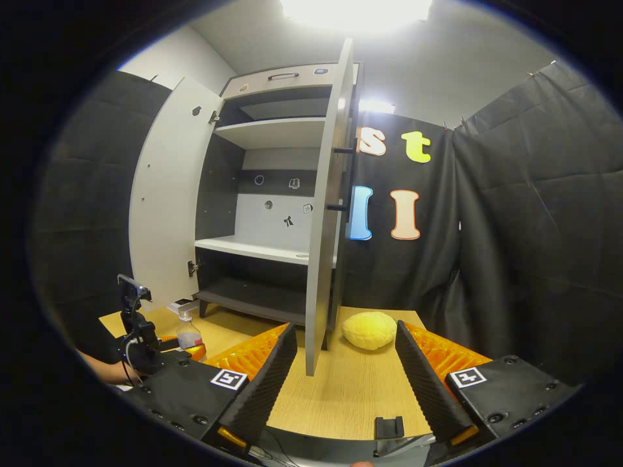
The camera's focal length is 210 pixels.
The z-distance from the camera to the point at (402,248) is 102.8 cm.
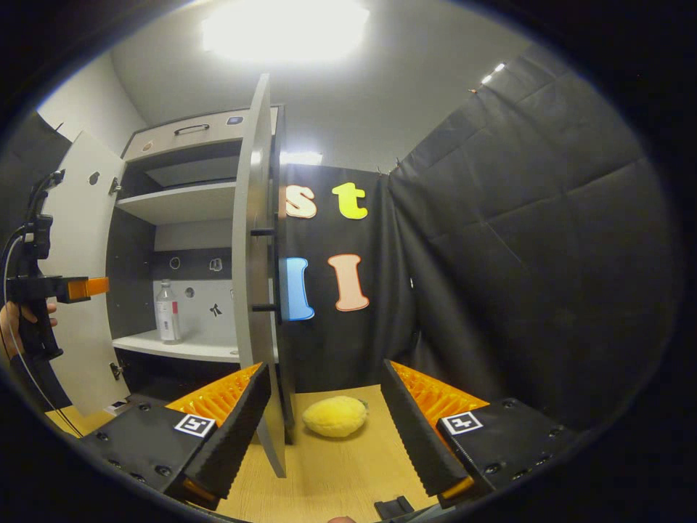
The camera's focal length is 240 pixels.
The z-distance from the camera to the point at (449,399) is 9.1 cm.
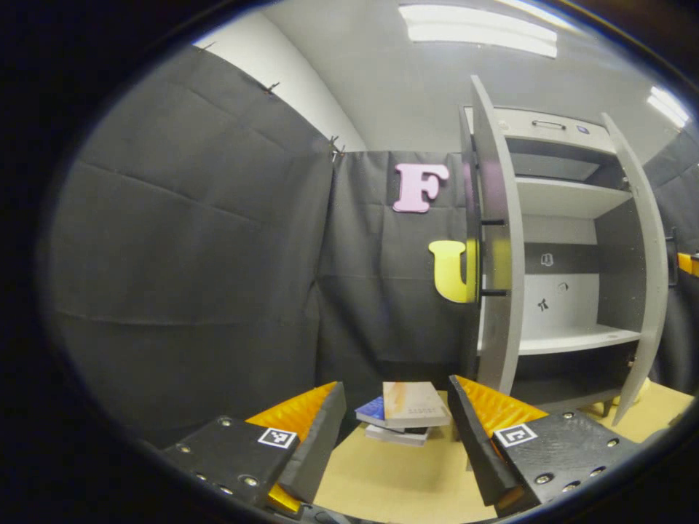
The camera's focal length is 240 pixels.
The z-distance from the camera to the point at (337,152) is 134.4 cm.
